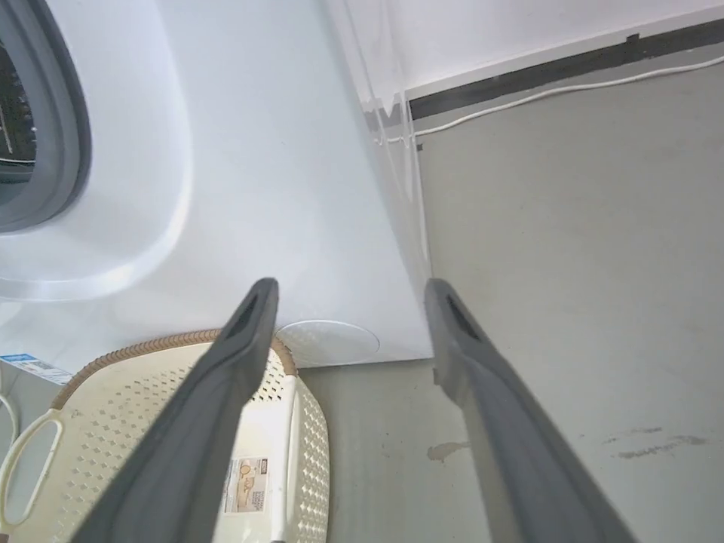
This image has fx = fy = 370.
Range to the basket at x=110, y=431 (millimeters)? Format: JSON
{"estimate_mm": 423}
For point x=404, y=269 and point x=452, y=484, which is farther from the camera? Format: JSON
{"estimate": "point x=452, y=484"}
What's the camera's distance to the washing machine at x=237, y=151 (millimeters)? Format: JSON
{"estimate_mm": 205}
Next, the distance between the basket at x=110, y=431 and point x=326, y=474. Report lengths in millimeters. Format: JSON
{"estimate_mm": 273}
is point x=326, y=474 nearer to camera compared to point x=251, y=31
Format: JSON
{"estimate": false}
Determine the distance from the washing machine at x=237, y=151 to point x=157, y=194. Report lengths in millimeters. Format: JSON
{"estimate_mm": 92}
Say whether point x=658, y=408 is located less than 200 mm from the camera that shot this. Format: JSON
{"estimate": false}
